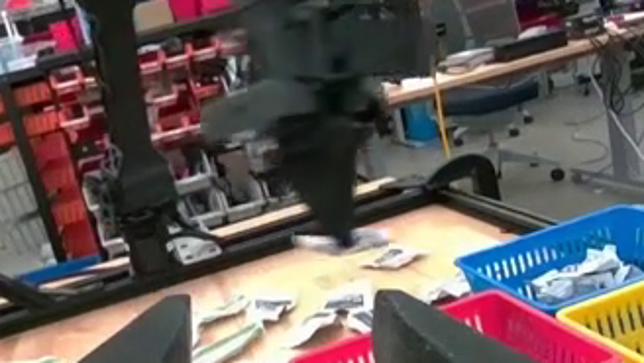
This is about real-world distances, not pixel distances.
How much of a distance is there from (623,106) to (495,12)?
940 millimetres

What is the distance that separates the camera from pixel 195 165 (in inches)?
94.30

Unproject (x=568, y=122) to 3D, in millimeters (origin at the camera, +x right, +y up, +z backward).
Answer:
(1480, 355, -4215)

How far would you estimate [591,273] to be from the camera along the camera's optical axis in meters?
0.465

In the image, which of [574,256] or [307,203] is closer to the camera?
[307,203]

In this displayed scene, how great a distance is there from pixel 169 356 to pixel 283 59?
32.0 centimetres

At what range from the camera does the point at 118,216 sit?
713 millimetres

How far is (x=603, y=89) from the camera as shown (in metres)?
2.945

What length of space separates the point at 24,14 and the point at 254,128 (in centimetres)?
432.1

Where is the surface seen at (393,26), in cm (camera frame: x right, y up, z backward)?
(3.8, 8.7, -37.5)

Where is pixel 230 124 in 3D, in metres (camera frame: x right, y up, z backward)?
(-0.049, 0.030, -0.334)

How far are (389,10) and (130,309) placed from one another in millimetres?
470

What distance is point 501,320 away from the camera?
0.437m

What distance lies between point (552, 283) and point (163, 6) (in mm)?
2066

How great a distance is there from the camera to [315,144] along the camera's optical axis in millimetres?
380

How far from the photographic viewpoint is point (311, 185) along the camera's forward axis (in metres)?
0.395

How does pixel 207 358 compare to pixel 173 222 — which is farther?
pixel 173 222

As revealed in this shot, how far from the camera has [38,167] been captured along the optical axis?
2.638m

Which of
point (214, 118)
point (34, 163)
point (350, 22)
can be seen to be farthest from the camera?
point (34, 163)

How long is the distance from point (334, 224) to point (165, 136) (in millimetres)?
2017

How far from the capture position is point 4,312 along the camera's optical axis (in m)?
0.716

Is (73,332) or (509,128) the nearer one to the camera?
(73,332)

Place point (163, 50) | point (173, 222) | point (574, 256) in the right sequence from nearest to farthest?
point (574, 256)
point (173, 222)
point (163, 50)
